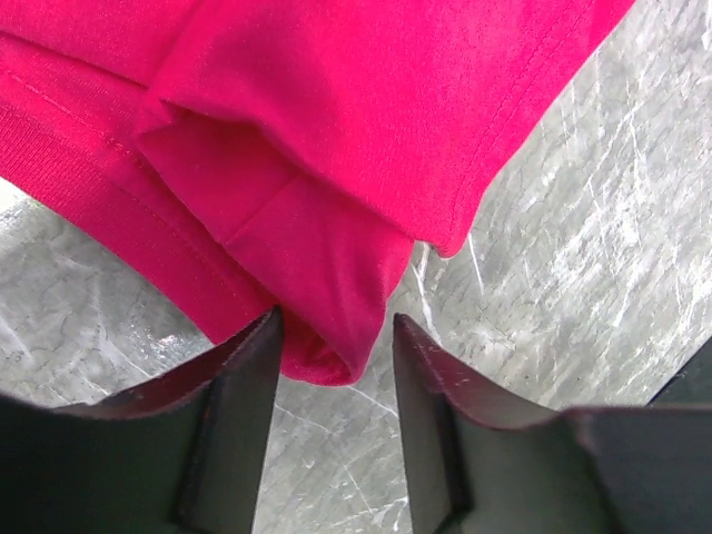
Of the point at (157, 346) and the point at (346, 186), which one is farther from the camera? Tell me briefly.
The point at (157, 346) is more distant.
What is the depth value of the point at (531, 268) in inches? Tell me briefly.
8.4 inches, roughly.
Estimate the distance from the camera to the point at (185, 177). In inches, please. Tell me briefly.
The point at (185, 177) sits about 5.0 inches away.
